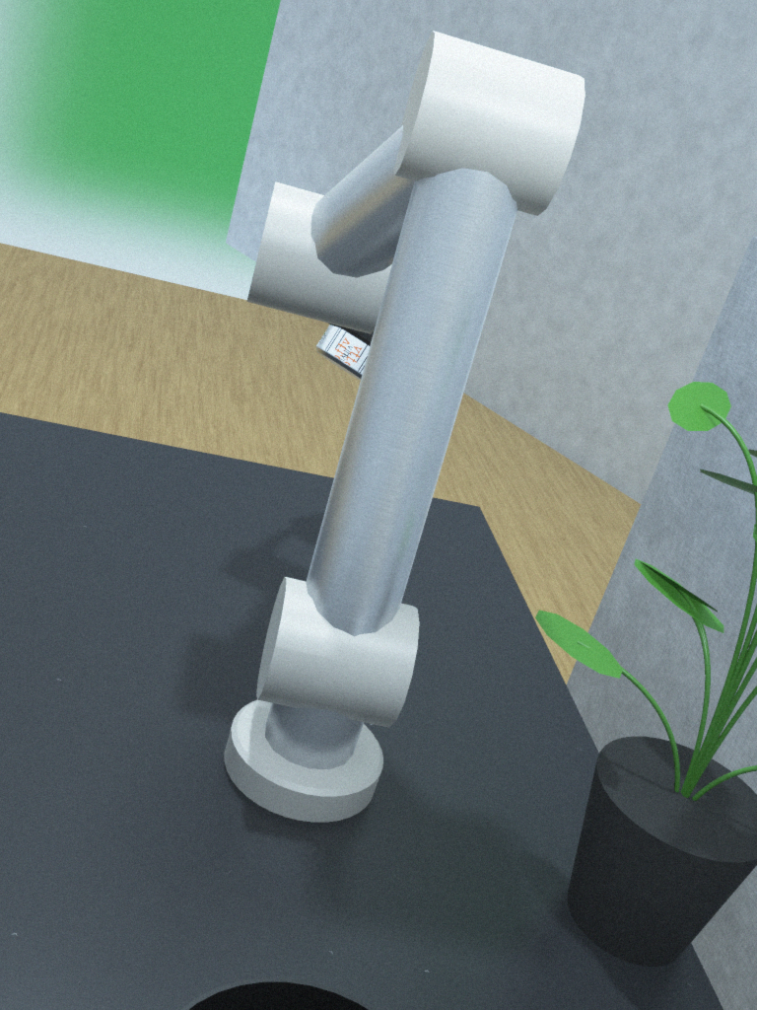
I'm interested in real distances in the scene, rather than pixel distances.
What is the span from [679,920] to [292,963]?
293mm

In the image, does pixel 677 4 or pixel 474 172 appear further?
pixel 677 4

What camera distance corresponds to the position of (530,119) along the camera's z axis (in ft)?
2.596

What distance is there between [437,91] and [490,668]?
2.141 ft

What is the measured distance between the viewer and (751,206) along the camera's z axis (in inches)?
144.06

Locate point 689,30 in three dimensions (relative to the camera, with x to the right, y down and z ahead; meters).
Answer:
(1.008, -1.539, 3.770)

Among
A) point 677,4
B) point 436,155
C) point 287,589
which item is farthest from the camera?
point 677,4

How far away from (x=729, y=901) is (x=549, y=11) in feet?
11.919

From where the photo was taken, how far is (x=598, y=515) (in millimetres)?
3846

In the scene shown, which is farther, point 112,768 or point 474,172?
point 112,768

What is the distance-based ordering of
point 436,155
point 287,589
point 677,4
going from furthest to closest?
point 677,4 → point 287,589 → point 436,155

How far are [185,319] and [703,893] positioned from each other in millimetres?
3891

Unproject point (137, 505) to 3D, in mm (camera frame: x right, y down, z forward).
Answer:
(-280, 1, 1352)

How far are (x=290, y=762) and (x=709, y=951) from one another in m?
0.656

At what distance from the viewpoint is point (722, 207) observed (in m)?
3.735

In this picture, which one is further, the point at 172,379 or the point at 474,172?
the point at 172,379

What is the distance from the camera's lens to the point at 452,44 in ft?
2.609

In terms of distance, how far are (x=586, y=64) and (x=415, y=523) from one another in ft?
11.842

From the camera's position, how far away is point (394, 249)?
910 mm

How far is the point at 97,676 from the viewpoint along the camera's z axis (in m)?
1.039

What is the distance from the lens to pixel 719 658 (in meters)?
1.415

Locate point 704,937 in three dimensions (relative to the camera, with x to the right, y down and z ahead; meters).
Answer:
(0.375, 0.497, 1.338)

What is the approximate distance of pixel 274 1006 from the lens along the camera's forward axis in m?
0.677
